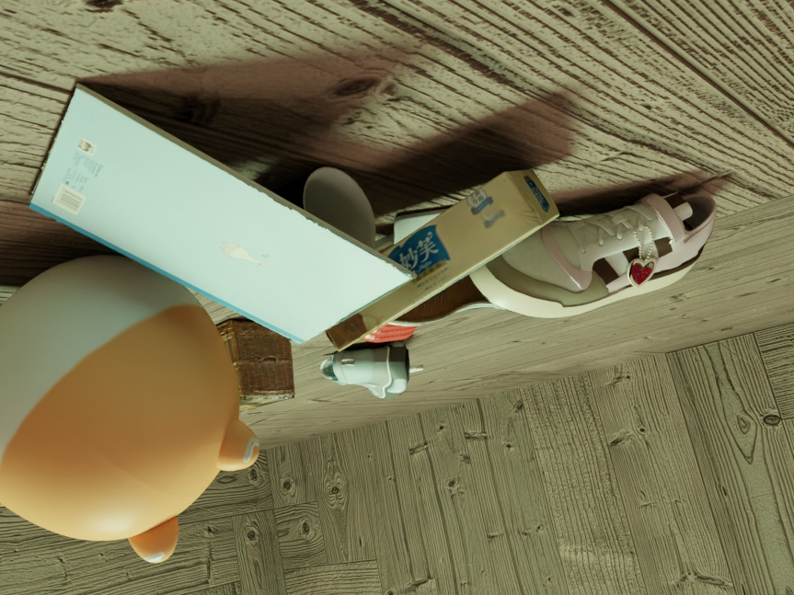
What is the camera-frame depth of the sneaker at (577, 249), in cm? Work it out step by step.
Opposite edges: (475, 288), (716, 213)
True span parallel to the image plane: about 27.1 cm
Span in the image = sqrt((716 - 475)^2 + (288 - 213)^2) = 252 px
Focal length: about 840 px
Distance = focal length * true span / span in the image = 840 * 27.1 / 252 = 90.3 cm
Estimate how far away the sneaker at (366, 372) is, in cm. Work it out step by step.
Opposite edges: (322, 374), (411, 369)
True span parallel to the image plane: about 17.2 cm
Span in the image = sqrt((411 - 322)^2 + (374 - 369)^2) = 89 px
Distance = focal length * true span / span in the image = 840 * 17.2 / 89 = 162.3 cm
